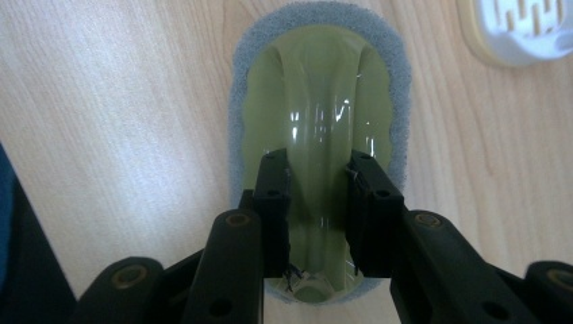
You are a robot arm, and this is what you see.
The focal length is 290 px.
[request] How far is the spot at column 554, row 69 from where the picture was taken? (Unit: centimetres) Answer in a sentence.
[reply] Seen from the camera, the spot at column 554, row 69 lies at a depth of 19 centimetres.
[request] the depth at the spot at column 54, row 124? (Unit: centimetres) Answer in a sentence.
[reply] The estimated depth of the spot at column 54, row 124 from the camera is 14 centimetres.
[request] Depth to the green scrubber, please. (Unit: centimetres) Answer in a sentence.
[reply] In this image, the depth of the green scrubber is roughly 9 centimetres.
